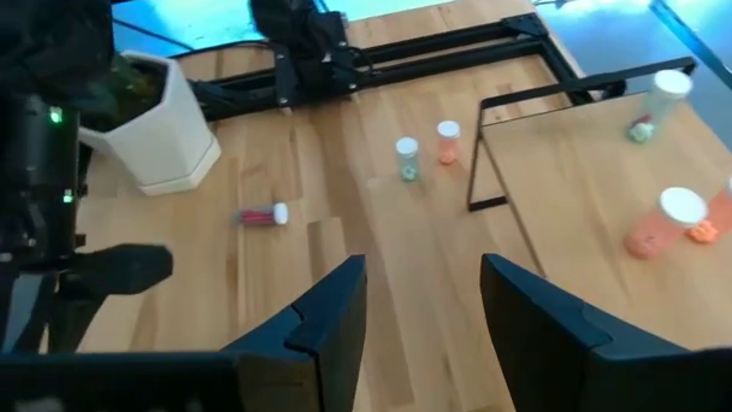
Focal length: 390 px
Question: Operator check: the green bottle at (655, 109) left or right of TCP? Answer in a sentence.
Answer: Relative to my fingers, the green bottle at (655, 109) is on my right.

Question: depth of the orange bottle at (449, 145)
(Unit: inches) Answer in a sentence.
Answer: In this image, the depth of the orange bottle at (449, 145) is roughly 19.6 inches.

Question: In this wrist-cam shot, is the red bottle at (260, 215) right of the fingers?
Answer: no

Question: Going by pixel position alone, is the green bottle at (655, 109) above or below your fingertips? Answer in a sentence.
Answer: In the picture, the green bottle at (655, 109) is above the fingertips.

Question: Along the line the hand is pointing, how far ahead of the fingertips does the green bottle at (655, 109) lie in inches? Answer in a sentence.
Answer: Looking down the gripper's axis, the fingertips are behind the green bottle at (655, 109) by 9.2 inches.

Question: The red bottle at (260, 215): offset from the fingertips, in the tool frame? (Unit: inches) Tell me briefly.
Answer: You'd move 7.0 inches left, 5.1 inches down and 14.1 inches forward.

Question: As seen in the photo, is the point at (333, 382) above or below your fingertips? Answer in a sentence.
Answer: The point at (333, 382) appears below the fingertips in the photo.

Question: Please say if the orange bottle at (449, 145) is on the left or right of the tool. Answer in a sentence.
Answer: In the photo, the orange bottle at (449, 145) is found to the right of the gripper.

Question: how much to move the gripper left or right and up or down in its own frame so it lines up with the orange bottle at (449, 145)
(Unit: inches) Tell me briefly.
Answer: Go 2.4 inches right and 2.0 inches down.

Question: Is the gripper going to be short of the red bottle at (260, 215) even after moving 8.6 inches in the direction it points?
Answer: yes

